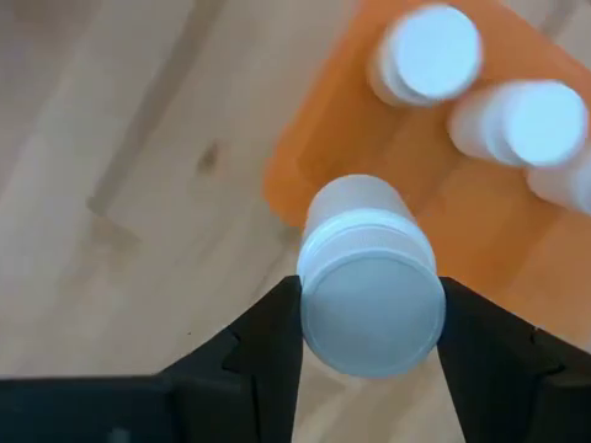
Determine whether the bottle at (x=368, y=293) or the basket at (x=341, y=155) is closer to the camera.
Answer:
bottle
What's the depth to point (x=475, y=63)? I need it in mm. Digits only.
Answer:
175
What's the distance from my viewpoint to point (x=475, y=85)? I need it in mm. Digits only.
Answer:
242
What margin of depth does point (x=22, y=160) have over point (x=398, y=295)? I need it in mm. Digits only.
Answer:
182
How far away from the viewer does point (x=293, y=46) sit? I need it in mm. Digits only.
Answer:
248
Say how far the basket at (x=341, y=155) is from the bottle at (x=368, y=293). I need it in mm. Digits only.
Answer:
176
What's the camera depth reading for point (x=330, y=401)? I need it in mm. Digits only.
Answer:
313
